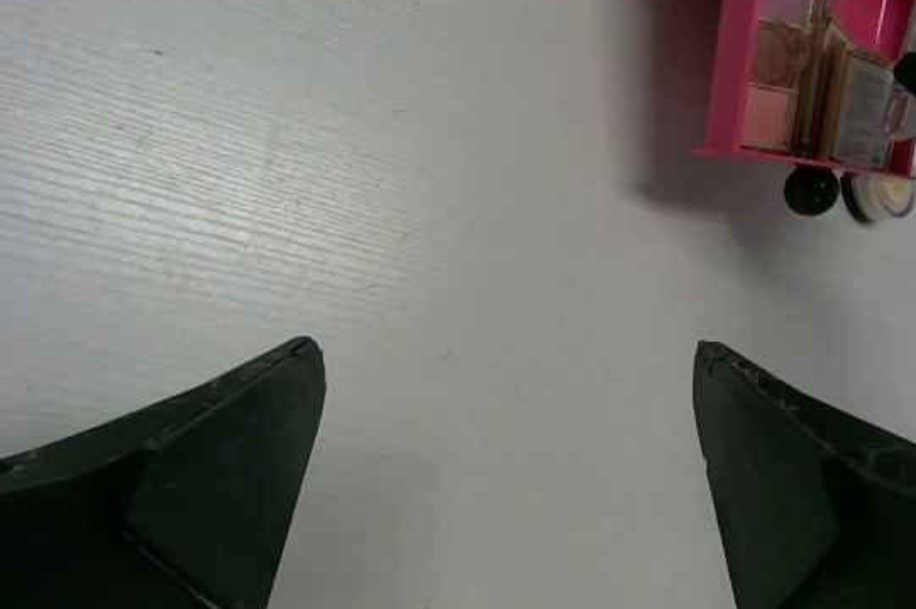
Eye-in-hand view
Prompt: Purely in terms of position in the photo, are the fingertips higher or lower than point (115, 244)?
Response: Lower.

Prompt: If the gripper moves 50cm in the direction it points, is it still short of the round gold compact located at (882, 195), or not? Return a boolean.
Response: False

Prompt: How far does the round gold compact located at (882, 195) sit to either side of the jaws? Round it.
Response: 0.27m to the right.

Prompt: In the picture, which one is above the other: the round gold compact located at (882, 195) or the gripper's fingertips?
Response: The round gold compact located at (882, 195).

